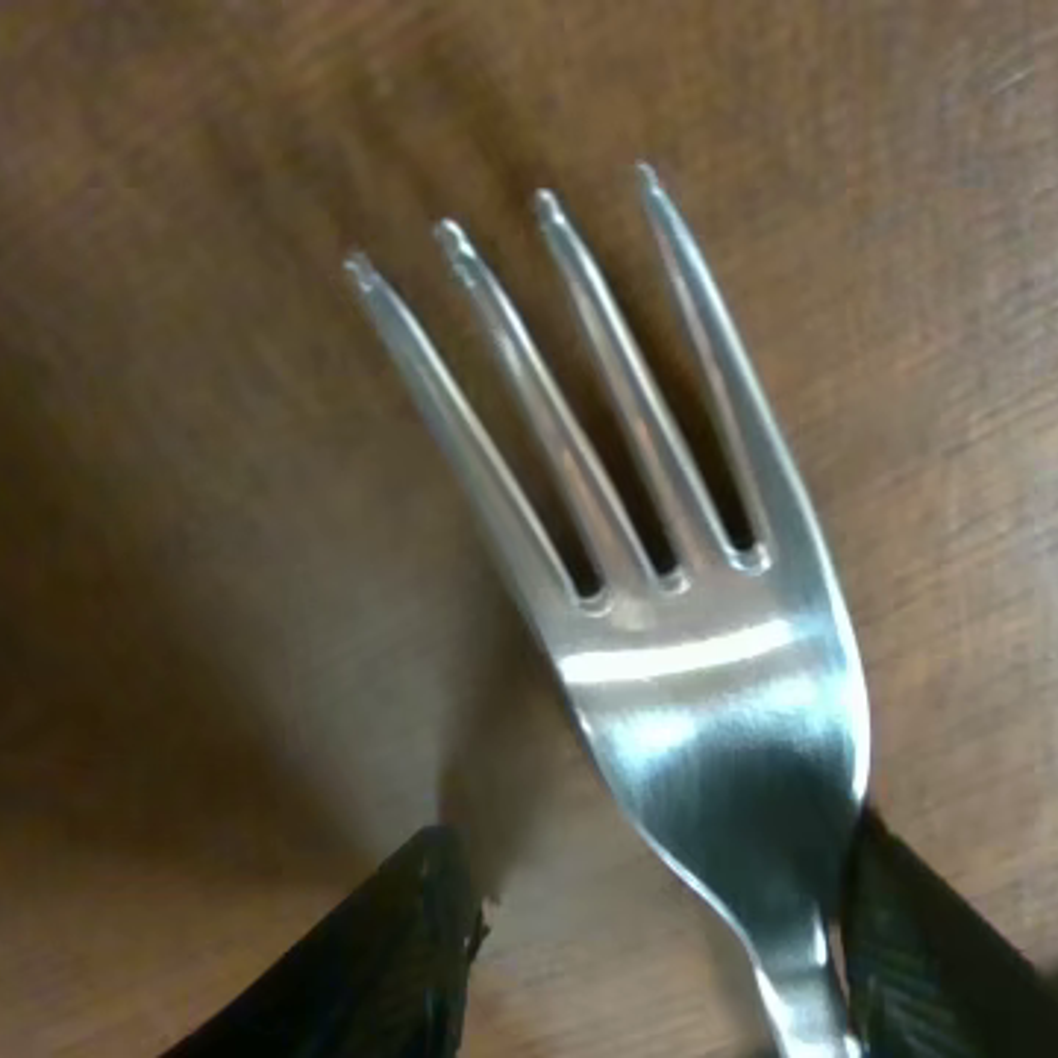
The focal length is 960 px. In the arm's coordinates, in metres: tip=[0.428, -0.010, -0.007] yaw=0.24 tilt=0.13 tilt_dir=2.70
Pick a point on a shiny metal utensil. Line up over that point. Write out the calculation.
Shiny metal utensil: pixel (706, 659)
Spot straight below the gripper: (649, 866)
Offset right in the picture: about 0.005 m
Offset up in the picture: about 0.025 m
Picture right, in the arm's axes = (cos(yaw), sin(yaw)) = (cos(0.24), sin(0.24)) = (0.971, 0.238)
Picture up, in the arm's axes = (-sin(yaw), cos(yaw)) = (-0.238, 0.971)
Move = offset right * picture right + offset up * picture up = 0.005 * (0.971, 0.238) + 0.025 * (-0.238, 0.971) = (-0.001, 0.025) m
Target = tip + move = (0.428, -0.010) + (-0.001, 0.025) = (0.427, 0.015) m
Length of the move = sqrt((-0.001)^2 + 0.025^2) = 0.025 m
Lined up before moving (within 0.02 m)? 0.025 >= 0.02, so no
